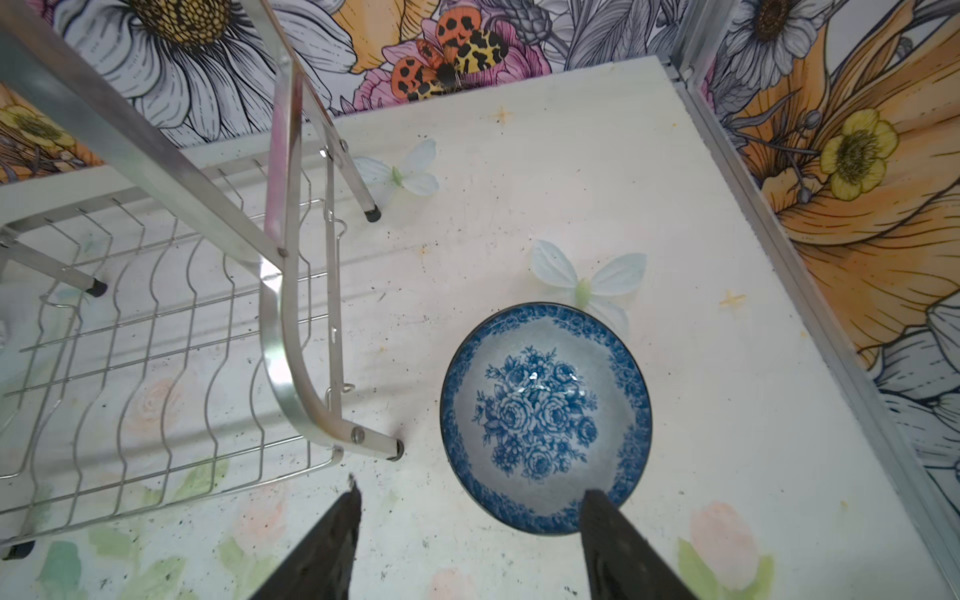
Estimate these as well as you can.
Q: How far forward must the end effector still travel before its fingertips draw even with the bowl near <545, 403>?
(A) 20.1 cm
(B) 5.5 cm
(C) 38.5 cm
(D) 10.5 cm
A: (D)
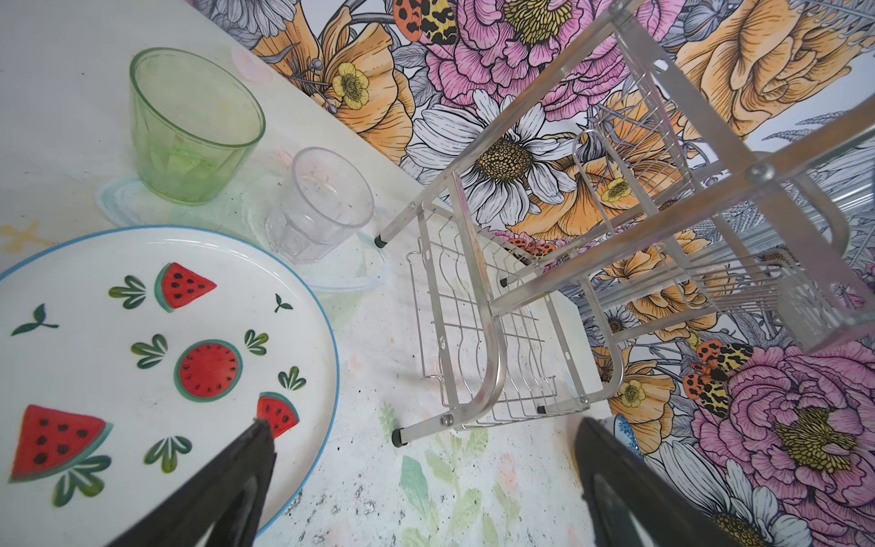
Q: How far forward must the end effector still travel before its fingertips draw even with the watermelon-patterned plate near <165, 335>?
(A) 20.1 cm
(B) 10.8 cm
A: (B)
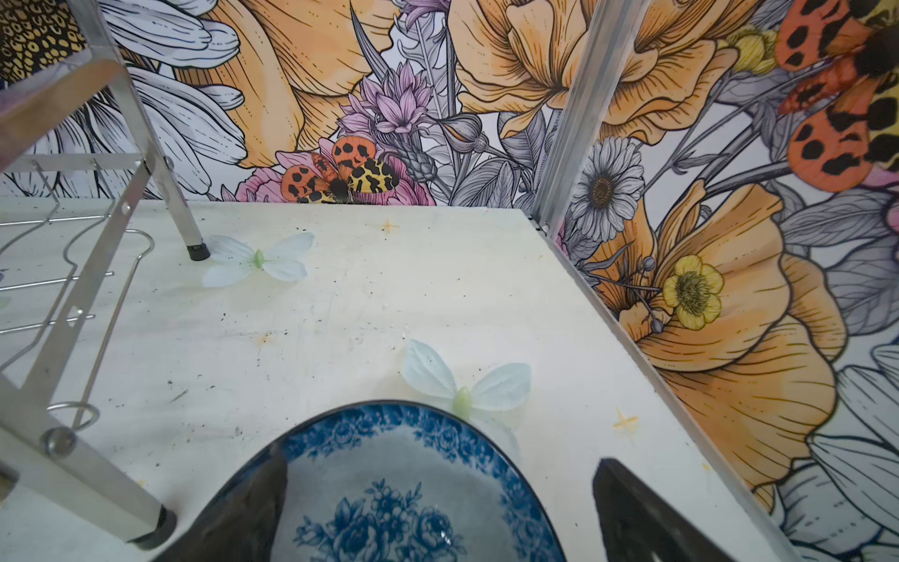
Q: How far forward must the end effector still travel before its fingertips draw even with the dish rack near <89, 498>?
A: 1.3 cm
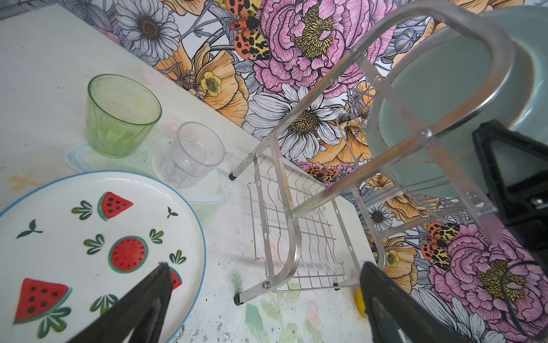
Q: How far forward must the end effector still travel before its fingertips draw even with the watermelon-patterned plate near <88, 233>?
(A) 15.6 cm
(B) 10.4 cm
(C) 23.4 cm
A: (B)
